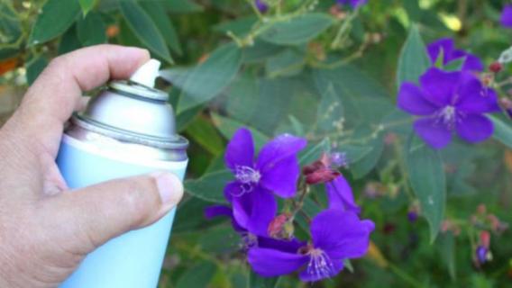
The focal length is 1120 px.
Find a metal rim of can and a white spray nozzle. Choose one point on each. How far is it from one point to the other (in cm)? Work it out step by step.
Metal rim of can: pixel (130, 135), depth ~ 61.6 cm
White spray nozzle: pixel (147, 73), depth ~ 65.8 cm
Gap in the image plane ~ 3.7 cm
Depth gap = 65.8 - 61.6 = 4.2 cm
Total distance = sqrt(gap in the image plane**2 + depth gap**2) = sqrt(3.7**2 + 4.2**2) = 5.6 cm
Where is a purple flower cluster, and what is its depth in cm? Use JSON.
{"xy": [274, 229], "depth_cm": 64.9}
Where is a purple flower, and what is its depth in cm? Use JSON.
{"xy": [319, 252], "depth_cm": 65.7}
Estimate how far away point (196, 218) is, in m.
0.81
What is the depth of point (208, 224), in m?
0.81
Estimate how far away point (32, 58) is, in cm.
82.2
